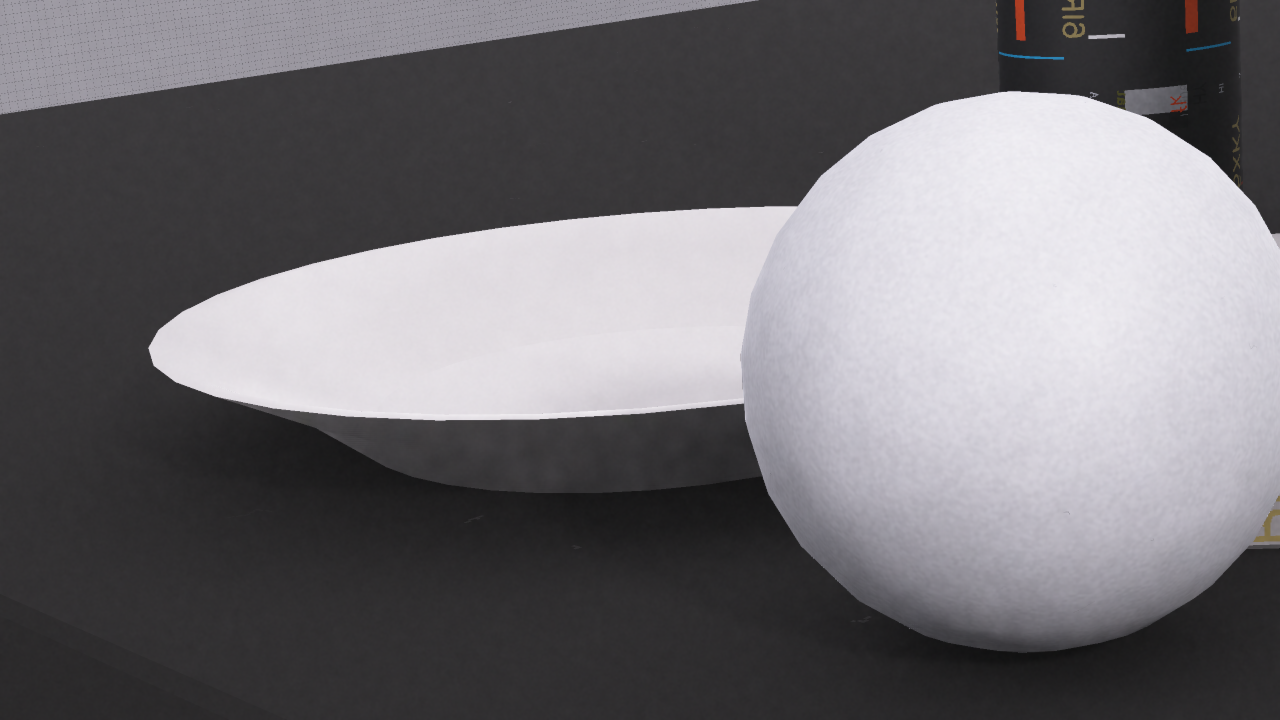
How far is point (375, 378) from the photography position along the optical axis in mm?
418

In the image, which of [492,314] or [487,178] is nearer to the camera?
[492,314]

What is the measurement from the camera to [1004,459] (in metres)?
0.24

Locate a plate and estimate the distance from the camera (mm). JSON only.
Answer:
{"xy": [507, 351], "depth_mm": 441}

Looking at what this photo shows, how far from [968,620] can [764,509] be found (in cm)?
8.6

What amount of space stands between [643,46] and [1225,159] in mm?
627

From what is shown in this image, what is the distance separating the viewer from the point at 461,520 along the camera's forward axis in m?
0.35

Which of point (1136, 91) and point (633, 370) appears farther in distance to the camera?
point (1136, 91)

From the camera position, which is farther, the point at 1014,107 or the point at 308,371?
the point at 308,371

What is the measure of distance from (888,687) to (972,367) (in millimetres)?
46

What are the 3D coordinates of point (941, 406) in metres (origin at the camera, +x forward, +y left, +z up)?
(0.243, -0.032, -0.005)

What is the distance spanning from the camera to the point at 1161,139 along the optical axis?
10.14 inches

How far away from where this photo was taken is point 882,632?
0.937 feet

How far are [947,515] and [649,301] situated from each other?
21.5 centimetres

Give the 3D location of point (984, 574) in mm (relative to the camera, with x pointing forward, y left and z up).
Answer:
(249, -38, -23)

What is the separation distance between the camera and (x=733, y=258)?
464 millimetres

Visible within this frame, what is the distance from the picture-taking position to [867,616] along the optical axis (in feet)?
0.96

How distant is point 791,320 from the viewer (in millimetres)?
256
